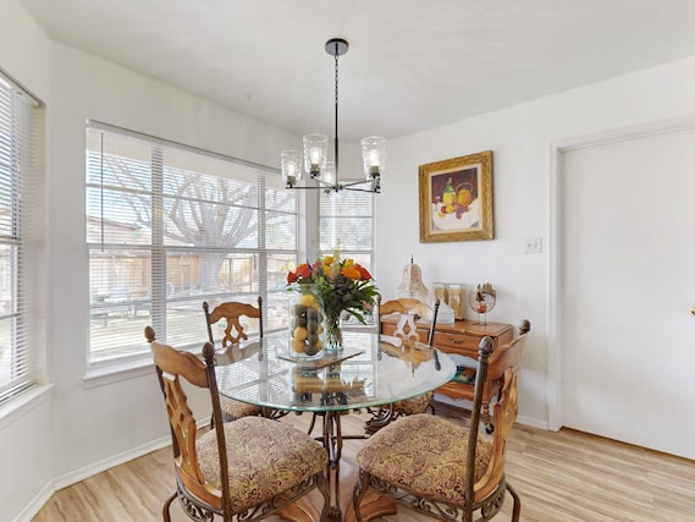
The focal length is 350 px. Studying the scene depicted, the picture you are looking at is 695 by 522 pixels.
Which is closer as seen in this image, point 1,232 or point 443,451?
point 443,451

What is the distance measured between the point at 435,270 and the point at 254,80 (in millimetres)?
2181

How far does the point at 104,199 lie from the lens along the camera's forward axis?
2250mm

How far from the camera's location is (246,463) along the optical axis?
1340 mm

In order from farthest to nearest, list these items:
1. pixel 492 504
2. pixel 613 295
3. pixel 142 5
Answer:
pixel 613 295 → pixel 142 5 → pixel 492 504

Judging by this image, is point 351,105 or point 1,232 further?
point 351,105

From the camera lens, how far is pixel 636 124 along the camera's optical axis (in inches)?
94.7

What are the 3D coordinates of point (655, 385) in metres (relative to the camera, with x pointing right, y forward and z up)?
(2.09, 2.43, -0.85)

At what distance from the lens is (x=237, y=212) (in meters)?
3.04

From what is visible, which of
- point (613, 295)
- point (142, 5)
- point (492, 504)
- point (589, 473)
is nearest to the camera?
point (492, 504)

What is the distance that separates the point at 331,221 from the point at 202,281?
1466 mm

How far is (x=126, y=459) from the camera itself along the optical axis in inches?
88.5

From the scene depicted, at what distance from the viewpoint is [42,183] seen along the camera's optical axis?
6.37 ft

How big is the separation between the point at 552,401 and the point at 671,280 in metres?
1.16

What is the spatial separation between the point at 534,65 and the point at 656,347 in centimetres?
206

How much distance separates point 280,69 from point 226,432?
2.14 meters

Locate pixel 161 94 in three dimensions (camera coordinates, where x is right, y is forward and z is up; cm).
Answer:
(-131, 248, 117)

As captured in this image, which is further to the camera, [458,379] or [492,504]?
[458,379]

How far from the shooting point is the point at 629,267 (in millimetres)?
2522

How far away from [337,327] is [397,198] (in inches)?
78.4

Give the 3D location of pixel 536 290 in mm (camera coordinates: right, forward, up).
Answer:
(1486, 2799, -230)

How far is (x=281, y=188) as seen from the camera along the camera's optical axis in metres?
3.44

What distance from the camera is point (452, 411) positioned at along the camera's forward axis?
3066mm
